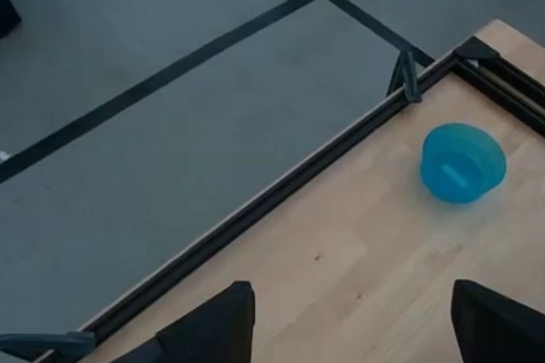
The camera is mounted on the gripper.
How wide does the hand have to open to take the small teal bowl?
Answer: It's about 120 mm across.
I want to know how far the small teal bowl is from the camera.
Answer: The small teal bowl sits about 634 mm away.
